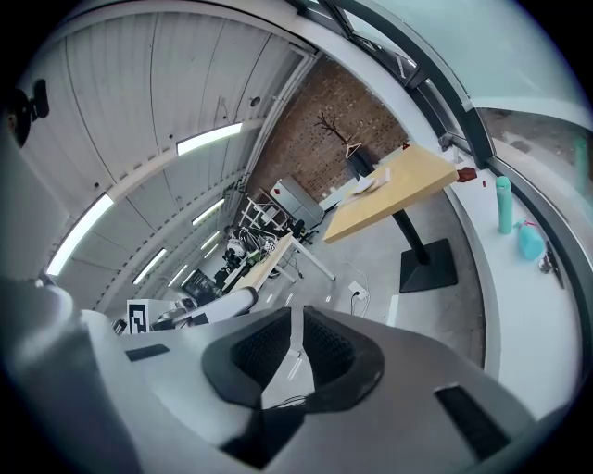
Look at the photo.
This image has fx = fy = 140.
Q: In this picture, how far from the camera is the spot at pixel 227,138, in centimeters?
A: Measured from the camera, the spot at pixel 227,138 is 246 centimeters away.
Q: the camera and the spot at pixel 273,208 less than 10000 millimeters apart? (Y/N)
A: Y
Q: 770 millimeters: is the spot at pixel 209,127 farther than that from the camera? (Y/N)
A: Y
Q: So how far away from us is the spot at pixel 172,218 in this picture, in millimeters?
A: Along the camera's viewing axis, the spot at pixel 172,218 is 2847 millimeters out.
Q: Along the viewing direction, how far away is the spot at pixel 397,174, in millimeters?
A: From the lens, the spot at pixel 397,174 is about 543 millimeters away.
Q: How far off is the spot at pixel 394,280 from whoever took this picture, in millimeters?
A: In this image, the depth of the spot at pixel 394,280 is roughly 992 millimeters.
